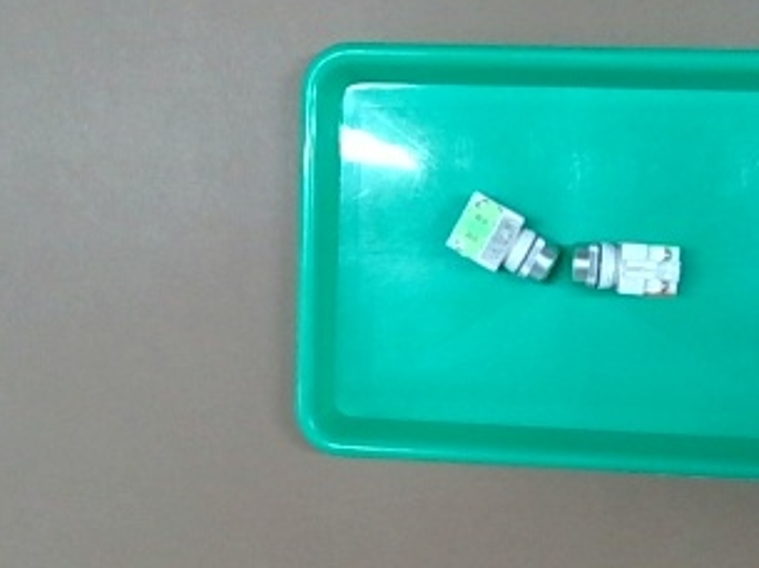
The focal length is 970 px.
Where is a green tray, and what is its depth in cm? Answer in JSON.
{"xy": [389, 407], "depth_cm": 62.6}
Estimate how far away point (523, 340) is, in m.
0.61
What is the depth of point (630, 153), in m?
0.59
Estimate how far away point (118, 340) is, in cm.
63.9
